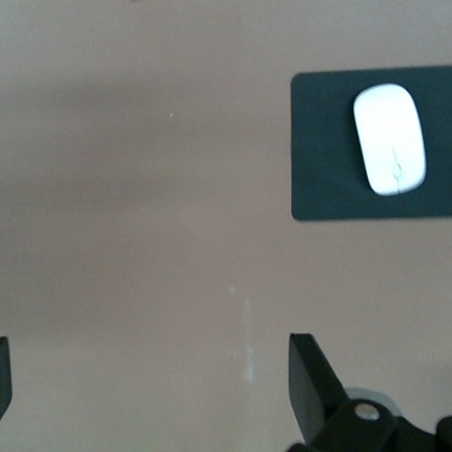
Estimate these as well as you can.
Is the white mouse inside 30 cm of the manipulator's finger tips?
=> no
